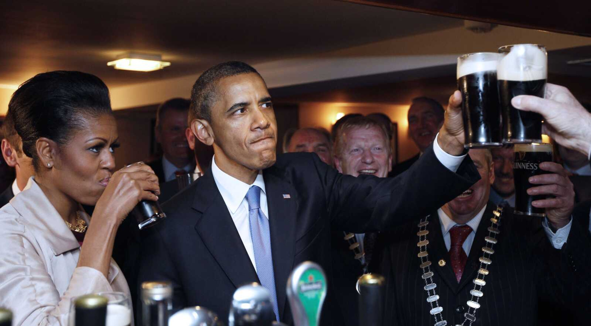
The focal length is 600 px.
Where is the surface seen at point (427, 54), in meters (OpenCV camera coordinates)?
(1.35, -1.11, 6.13)

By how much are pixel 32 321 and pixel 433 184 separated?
4.14 feet

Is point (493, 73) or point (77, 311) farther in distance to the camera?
point (493, 73)

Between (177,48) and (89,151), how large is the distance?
502cm

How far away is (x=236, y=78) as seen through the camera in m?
2.20

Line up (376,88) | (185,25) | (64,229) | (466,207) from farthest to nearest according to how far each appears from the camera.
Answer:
(376,88), (185,25), (466,207), (64,229)

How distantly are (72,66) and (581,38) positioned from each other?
237 inches

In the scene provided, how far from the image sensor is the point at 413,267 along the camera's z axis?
2.52 metres

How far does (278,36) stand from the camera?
613 centimetres

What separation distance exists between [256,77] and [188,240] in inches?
25.4

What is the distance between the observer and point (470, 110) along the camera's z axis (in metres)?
1.59

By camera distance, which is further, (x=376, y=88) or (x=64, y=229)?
(x=376, y=88)

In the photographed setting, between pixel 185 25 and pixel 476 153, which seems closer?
pixel 476 153

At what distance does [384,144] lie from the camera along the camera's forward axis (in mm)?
3299

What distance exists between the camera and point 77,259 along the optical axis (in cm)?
196

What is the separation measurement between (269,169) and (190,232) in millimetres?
424

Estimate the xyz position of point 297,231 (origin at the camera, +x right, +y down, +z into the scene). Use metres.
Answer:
(0.01, 0.25, 2.13)

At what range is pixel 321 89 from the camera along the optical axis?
26.7 feet

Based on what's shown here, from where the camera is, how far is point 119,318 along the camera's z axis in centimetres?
114

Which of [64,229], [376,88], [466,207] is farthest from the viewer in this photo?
[376,88]

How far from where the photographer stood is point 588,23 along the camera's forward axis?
2.35 metres

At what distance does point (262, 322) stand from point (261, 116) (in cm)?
123

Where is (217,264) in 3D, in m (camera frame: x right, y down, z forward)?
(-0.27, 0.35, 2.03)
